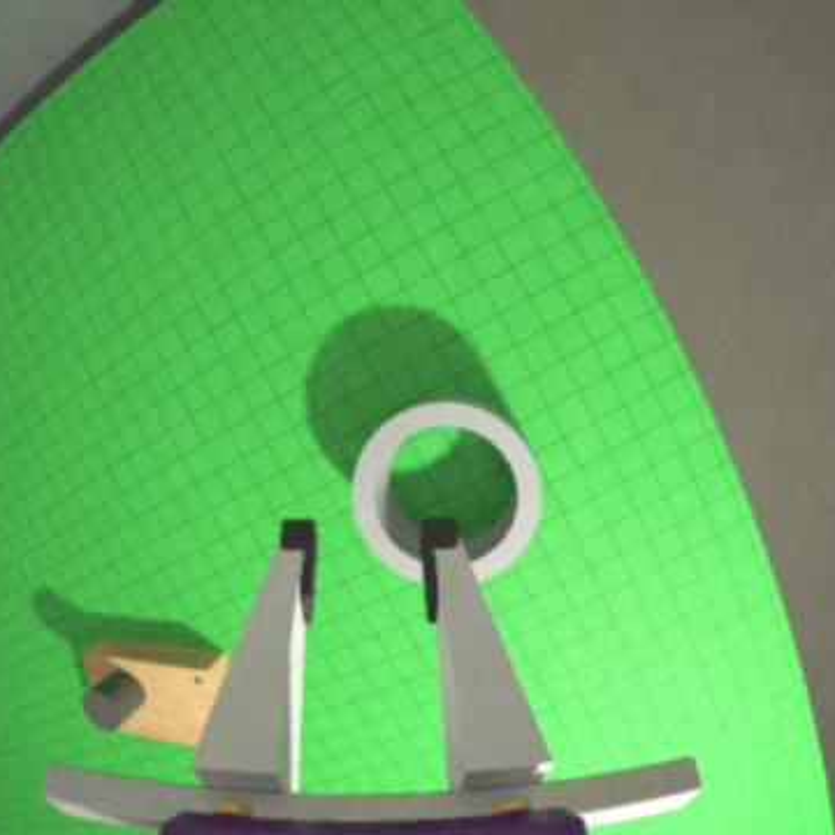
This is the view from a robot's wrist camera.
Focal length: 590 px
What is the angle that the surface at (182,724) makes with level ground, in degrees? 0
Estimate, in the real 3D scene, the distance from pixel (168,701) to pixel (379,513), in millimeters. 222
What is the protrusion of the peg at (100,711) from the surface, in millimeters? 35
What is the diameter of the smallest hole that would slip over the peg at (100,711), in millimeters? 34
